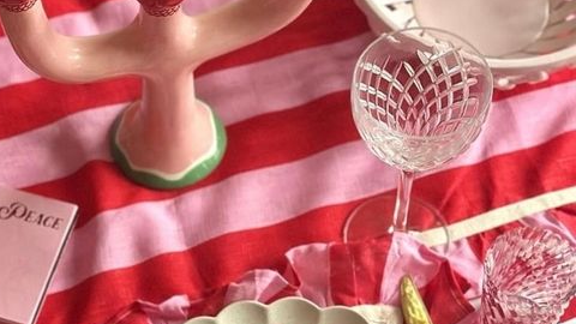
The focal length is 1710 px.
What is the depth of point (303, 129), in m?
1.32
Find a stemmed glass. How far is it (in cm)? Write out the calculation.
Pixel: (415, 119)
Endpoints: (384, 232), (439, 30)
Apparent size = √((439 - 384)² + (232 - 30)²) = 209 px
Real size ≈ 14.9 cm
Depth = focal length × real size / apparent size = 1710 × 14.9 / 209 = 121.9 cm
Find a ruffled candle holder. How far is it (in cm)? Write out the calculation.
Pixel: (157, 41)
Endpoints: (24, 59), (305, 9)
Apparent size = √((305 - 24)² + (59 - 9)²) = 285 px
Real size ≈ 19.7 cm
Depth = focal length × real size / apparent size = 1710 × 19.7 / 285 = 118.2 cm
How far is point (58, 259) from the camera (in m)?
1.26
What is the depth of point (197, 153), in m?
1.29
